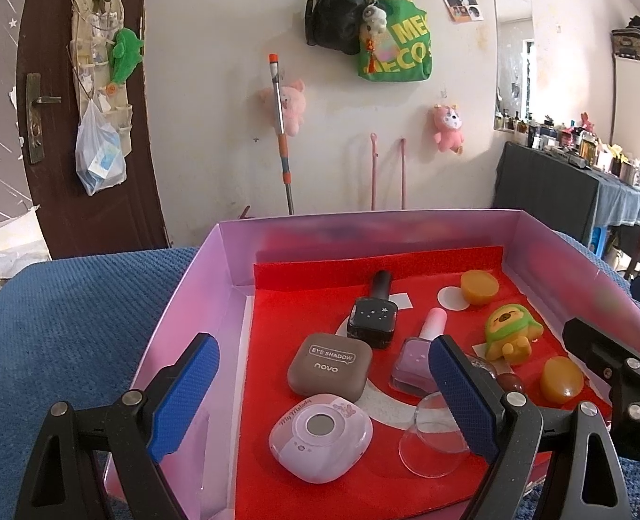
From where the picture was taken, point 289,146 is about one thousand two hundred sixteen millimetres away.
The depth at point 82,264 is three hundred twelve millimetres.
Going straight from point 538,290 to point 112,141 covers one thousand fifty-seven millimetres.
The vector from point 468,424 to point 530,204 has a length of one thousand four hundred sixty-two millimetres.
Looking at point 538,290 and point 148,120, what sits nearer the lens is point 538,290.
Point 468,424 and point 112,141 differ in depth, and the closer of them is point 468,424.
Along the camera's viewing axis, point 530,204 is one thousand one hundred sixteen millimetres out.
